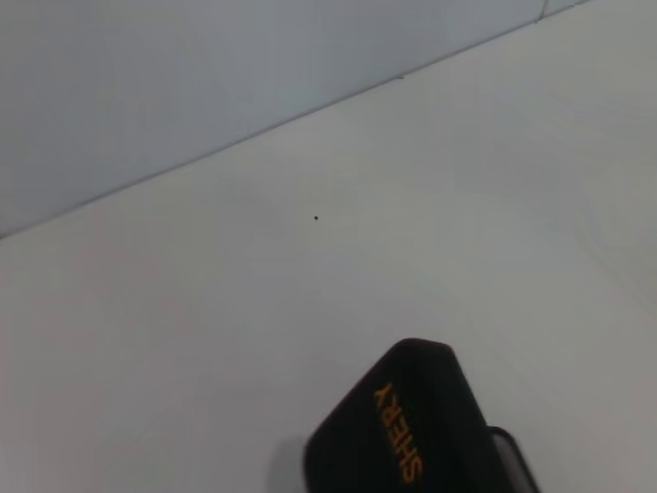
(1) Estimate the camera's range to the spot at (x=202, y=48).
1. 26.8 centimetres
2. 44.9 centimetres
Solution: 2.
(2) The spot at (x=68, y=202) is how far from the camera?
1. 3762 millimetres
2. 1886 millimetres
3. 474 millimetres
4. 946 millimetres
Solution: 3.
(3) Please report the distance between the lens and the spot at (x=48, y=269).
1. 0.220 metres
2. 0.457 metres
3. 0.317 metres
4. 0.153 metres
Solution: 2.
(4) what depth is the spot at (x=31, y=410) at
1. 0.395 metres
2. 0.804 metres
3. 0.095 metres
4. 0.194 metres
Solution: 1.
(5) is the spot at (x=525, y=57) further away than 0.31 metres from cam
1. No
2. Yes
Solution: 2.
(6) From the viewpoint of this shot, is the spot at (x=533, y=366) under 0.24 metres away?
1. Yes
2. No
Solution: 2.
